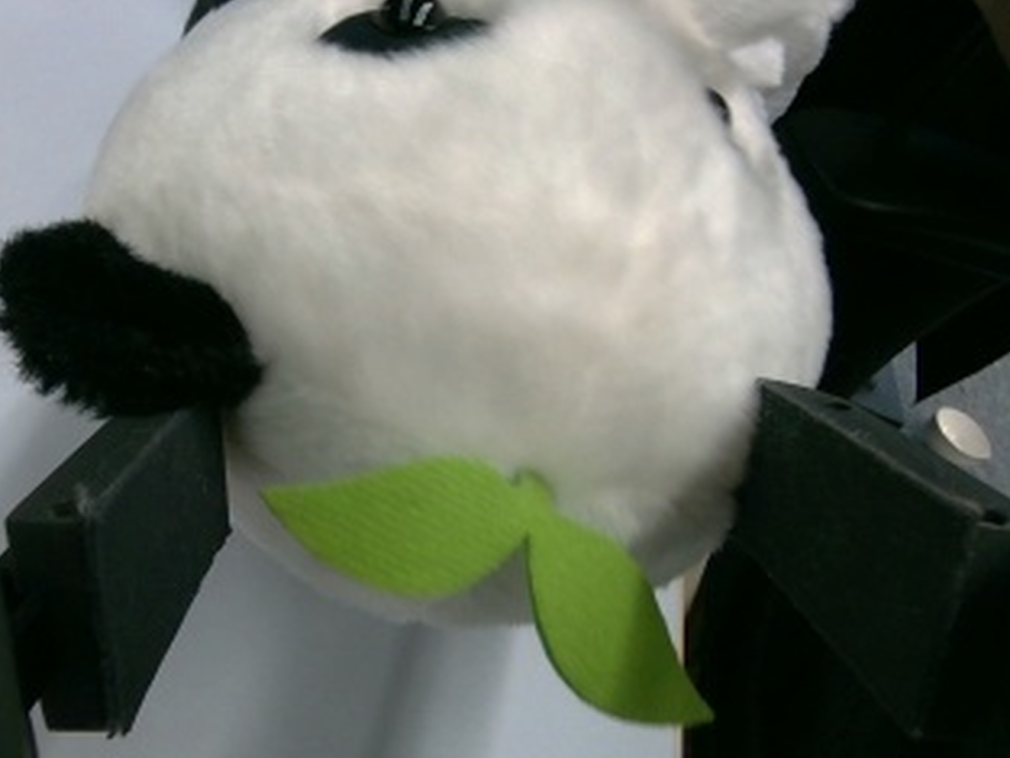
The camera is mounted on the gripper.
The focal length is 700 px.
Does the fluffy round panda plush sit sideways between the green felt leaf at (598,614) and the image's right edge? no
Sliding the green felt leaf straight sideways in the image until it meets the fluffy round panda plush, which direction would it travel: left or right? left
